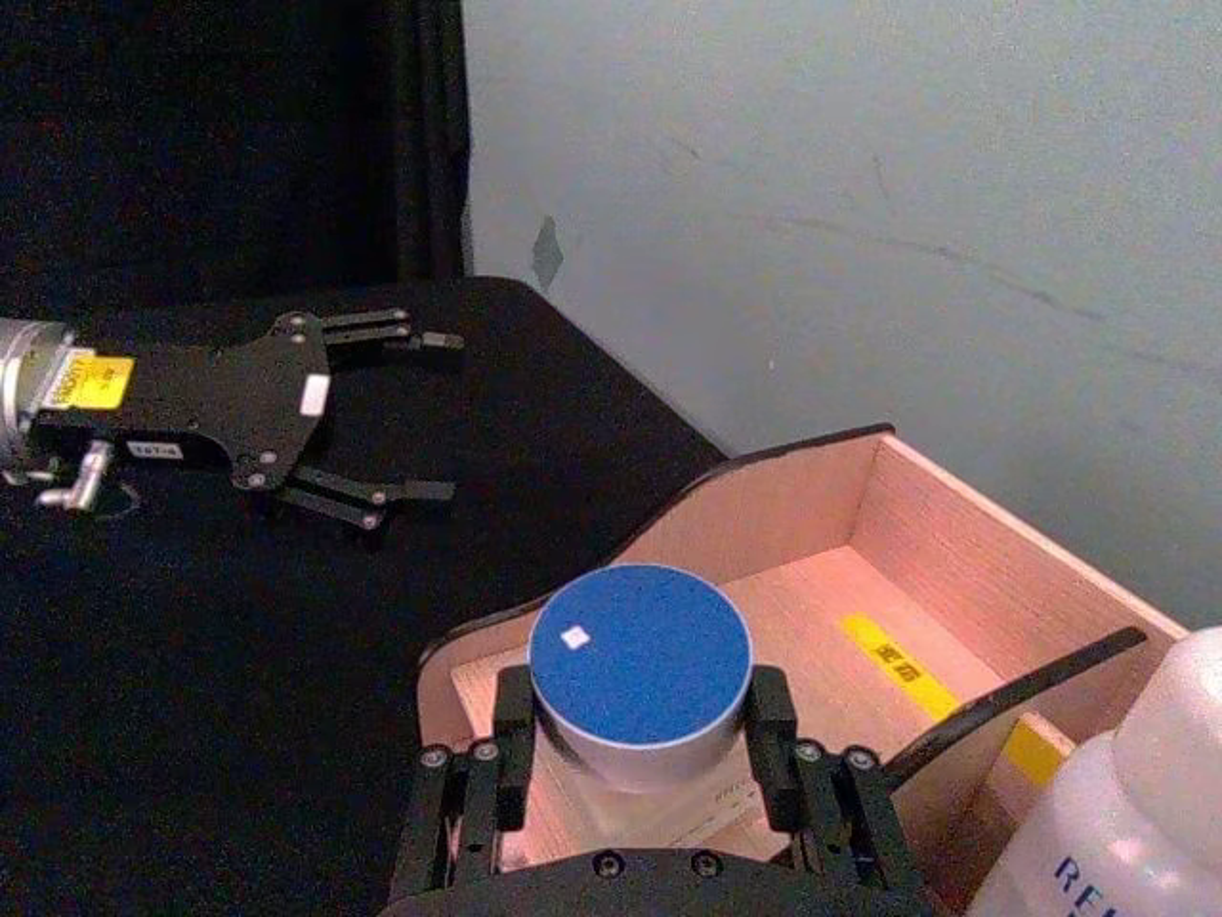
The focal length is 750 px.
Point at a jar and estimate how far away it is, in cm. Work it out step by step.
Position in the image: (638, 669)
Endpoints: (564, 588), (726, 750)
Span in pixels = √((726 − 564)² + (750 − 588)²) = 229 px
Real span ≈ 4.7 cm
Distance = focal length × real span ÷ span in pixels = 750 × 4.7 ÷ 229 = 15.4 cm
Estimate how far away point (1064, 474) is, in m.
0.321
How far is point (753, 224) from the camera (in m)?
0.464
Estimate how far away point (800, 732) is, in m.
0.233
